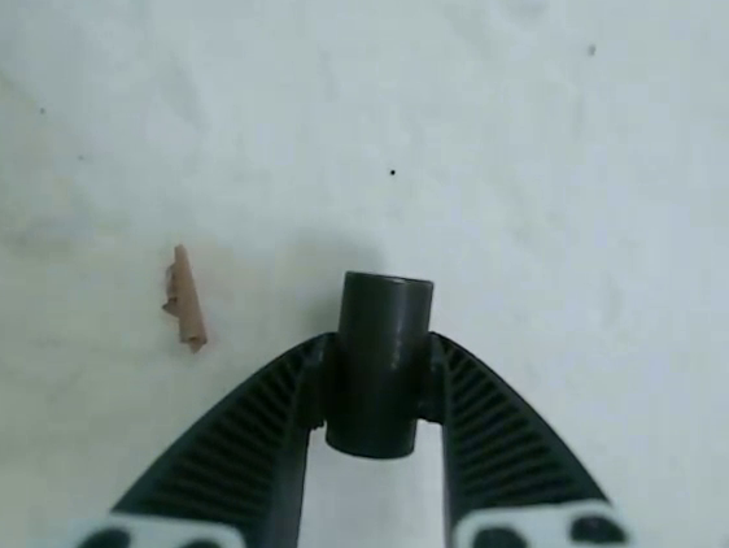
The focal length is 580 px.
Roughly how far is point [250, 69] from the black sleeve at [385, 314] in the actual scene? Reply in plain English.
Estimated: 5.8 cm.
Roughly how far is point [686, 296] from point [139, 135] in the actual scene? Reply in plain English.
Estimated: 12.7 cm.
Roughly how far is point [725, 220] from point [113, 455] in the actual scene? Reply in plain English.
Estimated: 14.8 cm.
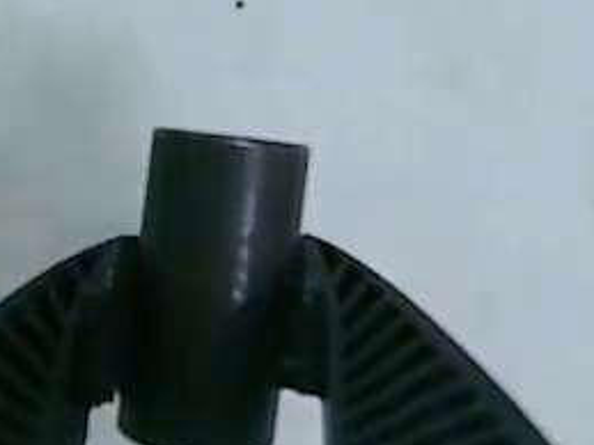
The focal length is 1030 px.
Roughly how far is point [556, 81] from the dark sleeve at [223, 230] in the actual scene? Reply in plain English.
Estimated: 6.3 cm.
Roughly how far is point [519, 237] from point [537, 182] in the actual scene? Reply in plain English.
Estimated: 0.9 cm.
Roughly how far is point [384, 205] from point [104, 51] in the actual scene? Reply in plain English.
Estimated: 4.6 cm.
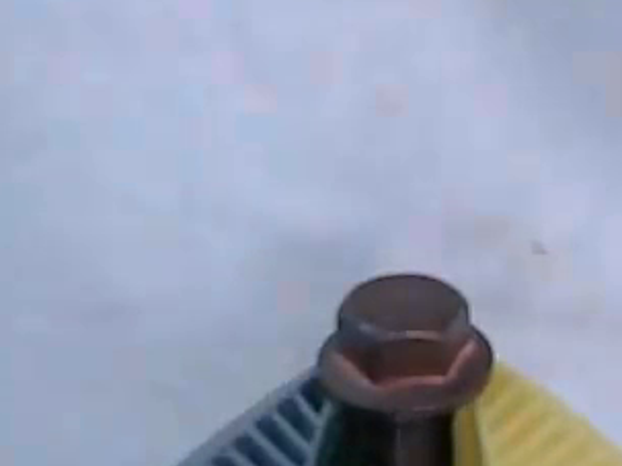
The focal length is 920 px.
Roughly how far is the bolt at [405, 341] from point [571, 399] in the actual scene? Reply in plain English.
Estimated: 4.3 cm.
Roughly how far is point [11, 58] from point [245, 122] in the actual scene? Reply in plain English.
Estimated: 3.9 cm.
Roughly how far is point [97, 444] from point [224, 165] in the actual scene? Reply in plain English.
Estimated: 5.3 cm.
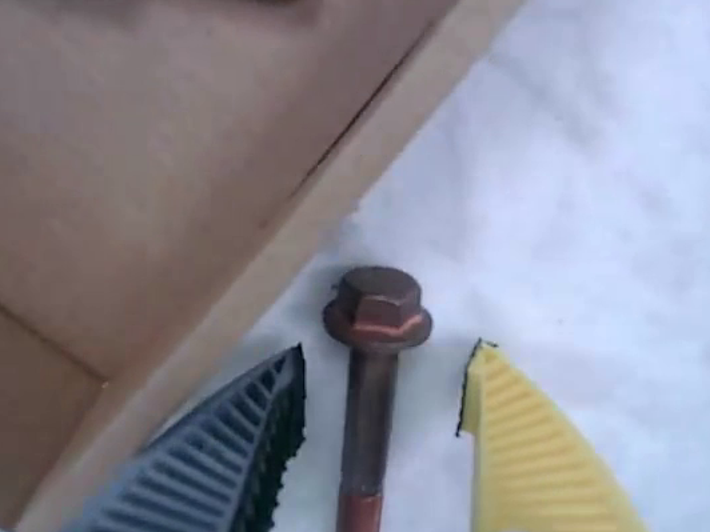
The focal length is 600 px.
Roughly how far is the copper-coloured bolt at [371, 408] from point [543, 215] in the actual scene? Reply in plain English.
Estimated: 5.5 cm.
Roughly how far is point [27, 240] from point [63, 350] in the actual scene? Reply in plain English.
Estimated: 2.8 cm.
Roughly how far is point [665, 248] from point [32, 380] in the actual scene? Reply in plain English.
Estimated: 13.8 cm.
